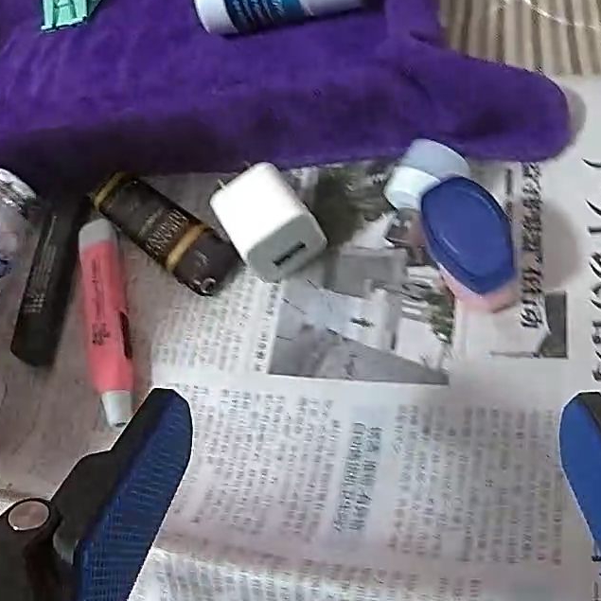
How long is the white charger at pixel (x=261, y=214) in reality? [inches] Estimated 1.5 in.
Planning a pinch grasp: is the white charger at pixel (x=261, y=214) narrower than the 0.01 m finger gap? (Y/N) N
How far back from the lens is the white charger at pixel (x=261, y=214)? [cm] Around 18.5 cm.
